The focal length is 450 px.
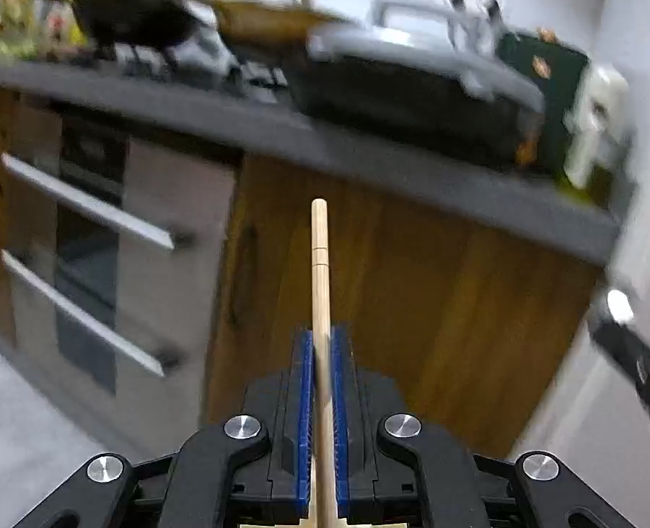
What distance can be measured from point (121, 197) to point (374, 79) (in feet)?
1.441

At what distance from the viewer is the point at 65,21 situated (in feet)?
3.867

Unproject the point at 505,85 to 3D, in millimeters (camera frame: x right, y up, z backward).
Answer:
(195, 189, -423)

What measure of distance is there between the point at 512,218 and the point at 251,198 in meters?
0.310

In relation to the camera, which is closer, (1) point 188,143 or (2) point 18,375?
(1) point 188,143

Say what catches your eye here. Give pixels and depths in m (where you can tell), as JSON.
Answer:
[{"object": "wooden chopstick", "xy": [321, 273]}, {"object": "oven", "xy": [94, 244], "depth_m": 0.690}]

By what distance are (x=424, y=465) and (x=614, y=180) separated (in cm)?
46.8

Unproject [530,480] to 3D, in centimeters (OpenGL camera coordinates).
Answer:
(3.7, -4.0, -6.7)

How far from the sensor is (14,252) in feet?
2.699

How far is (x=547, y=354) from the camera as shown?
44.9 centimetres

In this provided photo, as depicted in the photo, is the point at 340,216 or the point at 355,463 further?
the point at 340,216

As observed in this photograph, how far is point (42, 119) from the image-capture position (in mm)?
678

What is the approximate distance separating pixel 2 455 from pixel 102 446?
25.4cm

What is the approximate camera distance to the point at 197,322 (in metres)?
0.635

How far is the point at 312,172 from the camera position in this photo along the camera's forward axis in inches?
19.82

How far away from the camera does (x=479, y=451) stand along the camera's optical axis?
1.679 feet

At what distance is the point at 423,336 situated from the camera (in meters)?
0.503

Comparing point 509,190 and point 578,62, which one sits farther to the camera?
point 578,62
